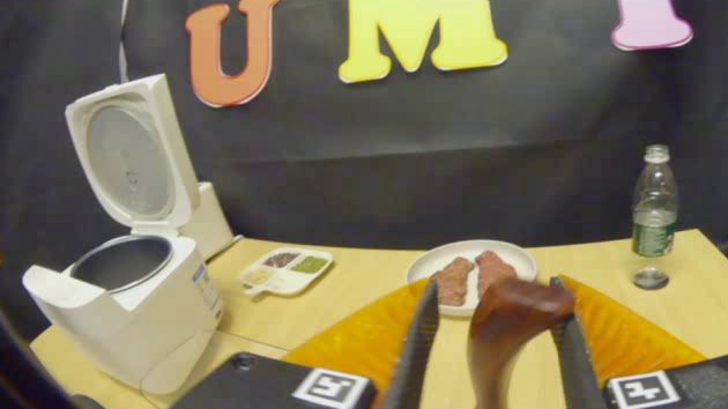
Q1. quick check: the surface at column 535, row 133 or the surface at column 242, row 232 closer to cam? Answer in a sentence.
A1. From the camera's viewpoint, the closer of the surface at column 535, row 133 and the surface at column 242, row 232 is the surface at column 535, row 133.

Q2. quick check: the surface at column 681, row 295 or the surface at column 482, row 188 closer to cam? Answer in a sentence.
A2. From the camera's viewpoint, the closer of the surface at column 681, row 295 and the surface at column 482, row 188 is the surface at column 681, row 295.

Q3. quick check: the surface at column 448, row 298 or the surface at column 536, row 162 closer to cam? Answer in a sentence.
A3. From the camera's viewpoint, the closer of the surface at column 448, row 298 and the surface at column 536, row 162 is the surface at column 448, row 298.

Q4. depth from camera for the surface at column 692, row 144
Answer in a sentence.
A4. The depth at the surface at column 692, row 144 is 525 millimeters.

Q5. dist the surface at column 535, row 133 to the surface at column 692, row 144? Answer in a sentence.
A5. The segment joining the surface at column 535, row 133 and the surface at column 692, row 144 has a length of 348 millimeters.

